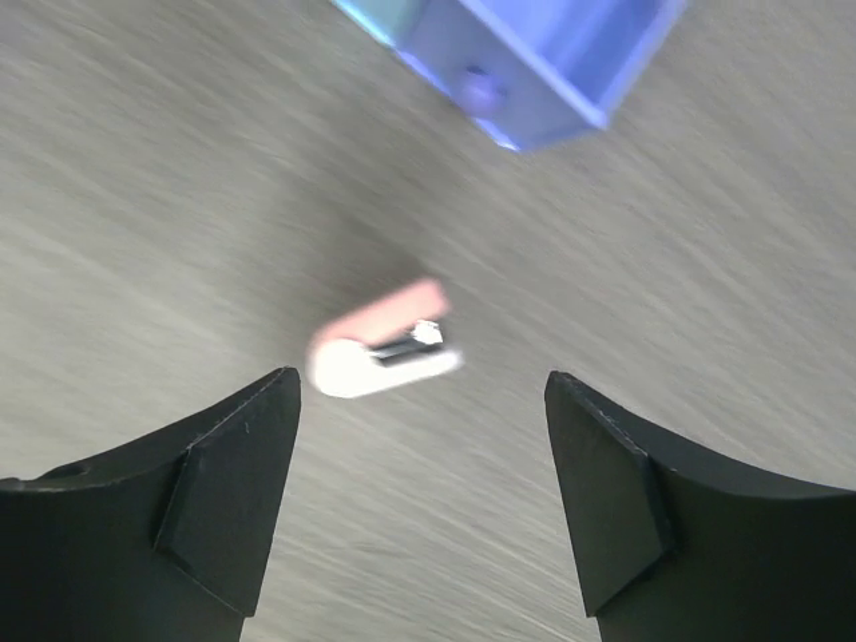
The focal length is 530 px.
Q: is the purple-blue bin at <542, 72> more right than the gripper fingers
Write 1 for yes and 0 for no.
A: 1
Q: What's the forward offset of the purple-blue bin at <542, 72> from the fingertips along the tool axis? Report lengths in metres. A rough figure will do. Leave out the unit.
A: 0.10
